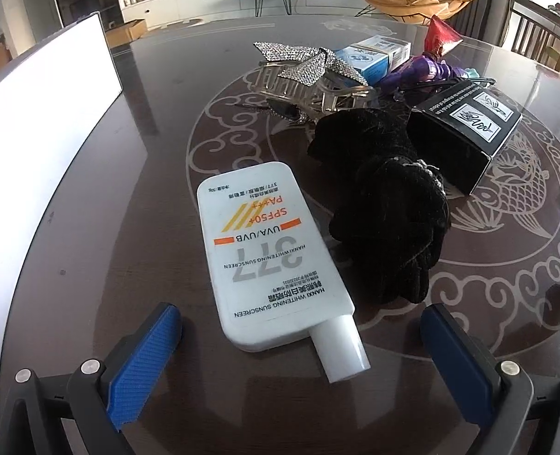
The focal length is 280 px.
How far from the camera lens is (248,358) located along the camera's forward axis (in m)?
0.107

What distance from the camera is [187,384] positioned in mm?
101

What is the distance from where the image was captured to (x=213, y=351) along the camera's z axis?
10.9cm

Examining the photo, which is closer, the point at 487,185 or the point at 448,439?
the point at 448,439

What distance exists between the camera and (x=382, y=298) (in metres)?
0.108

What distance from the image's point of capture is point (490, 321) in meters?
0.104

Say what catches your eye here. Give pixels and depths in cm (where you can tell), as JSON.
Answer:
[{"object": "flat white sunscreen tube", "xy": [267, 259], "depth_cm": 9.9}, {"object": "white flat board", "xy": [16, 127]}, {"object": "red foil packet", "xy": [443, 37], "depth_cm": 20.9}, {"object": "rhinestone-covered silver bow clip", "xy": [306, 62], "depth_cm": 13.1}, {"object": "purple plastic toy", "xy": [422, 72], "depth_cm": 17.0}, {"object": "dark glossy round table", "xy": [122, 201], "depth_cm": 16.1}]

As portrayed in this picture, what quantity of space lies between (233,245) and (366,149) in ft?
0.230

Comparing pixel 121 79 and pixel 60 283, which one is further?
pixel 121 79

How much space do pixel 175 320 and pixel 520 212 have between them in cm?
20.9

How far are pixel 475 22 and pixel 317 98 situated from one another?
8.887 feet

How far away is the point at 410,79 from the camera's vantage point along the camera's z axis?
182 millimetres

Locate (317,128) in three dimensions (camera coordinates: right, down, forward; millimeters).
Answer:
(18, -49, 133)

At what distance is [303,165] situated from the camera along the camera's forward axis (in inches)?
6.57

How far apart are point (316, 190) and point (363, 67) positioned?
0.369 ft

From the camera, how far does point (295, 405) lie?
94 mm

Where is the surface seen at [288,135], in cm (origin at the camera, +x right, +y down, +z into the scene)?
(0.5, -6.1, 18.4)

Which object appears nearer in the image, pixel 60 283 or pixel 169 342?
pixel 169 342
